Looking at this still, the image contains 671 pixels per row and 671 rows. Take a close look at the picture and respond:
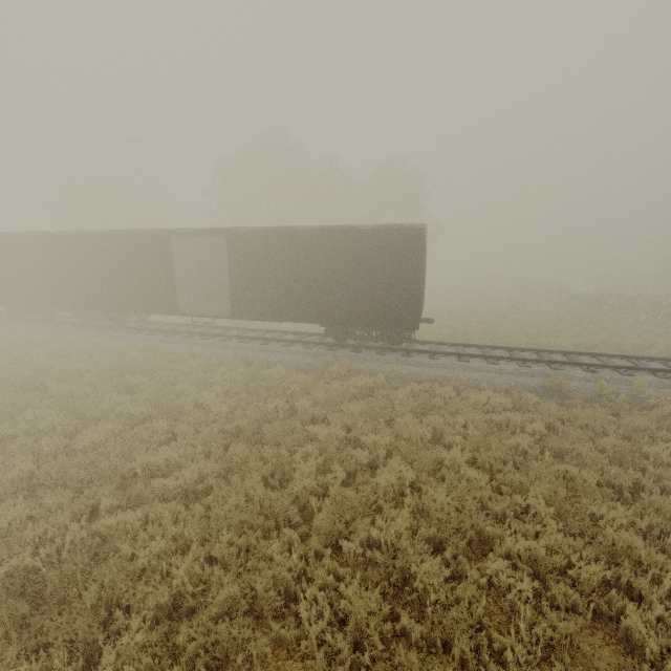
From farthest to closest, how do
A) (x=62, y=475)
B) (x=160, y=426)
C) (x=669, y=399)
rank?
1. (x=669, y=399)
2. (x=160, y=426)
3. (x=62, y=475)

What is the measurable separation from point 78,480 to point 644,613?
9.22 metres

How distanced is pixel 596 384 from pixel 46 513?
47.3ft

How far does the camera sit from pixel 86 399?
945 cm

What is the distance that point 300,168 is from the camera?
3469cm

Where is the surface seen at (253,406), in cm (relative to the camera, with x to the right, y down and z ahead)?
(-233, 200, 950)

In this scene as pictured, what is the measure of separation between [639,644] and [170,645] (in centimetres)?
535

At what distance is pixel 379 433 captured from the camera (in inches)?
310

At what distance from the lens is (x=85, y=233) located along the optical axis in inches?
619

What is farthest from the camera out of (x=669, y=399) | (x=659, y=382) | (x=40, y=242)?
(x=40, y=242)

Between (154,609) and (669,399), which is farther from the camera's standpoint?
(669,399)

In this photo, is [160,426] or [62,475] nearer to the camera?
[62,475]

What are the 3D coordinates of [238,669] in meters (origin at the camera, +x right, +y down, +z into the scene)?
(-1.09, 3.77, 3.79)

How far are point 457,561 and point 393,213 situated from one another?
34075mm

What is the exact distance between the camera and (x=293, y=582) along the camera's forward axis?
14.5 feet

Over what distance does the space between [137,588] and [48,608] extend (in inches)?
50.0

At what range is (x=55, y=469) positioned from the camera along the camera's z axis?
249 inches

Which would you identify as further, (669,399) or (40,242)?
(40,242)

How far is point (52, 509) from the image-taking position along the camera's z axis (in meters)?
5.73

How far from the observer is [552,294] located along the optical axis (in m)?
31.0

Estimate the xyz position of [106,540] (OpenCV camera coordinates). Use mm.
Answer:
(-3529, 3157, 5168)

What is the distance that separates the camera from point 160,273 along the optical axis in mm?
15094
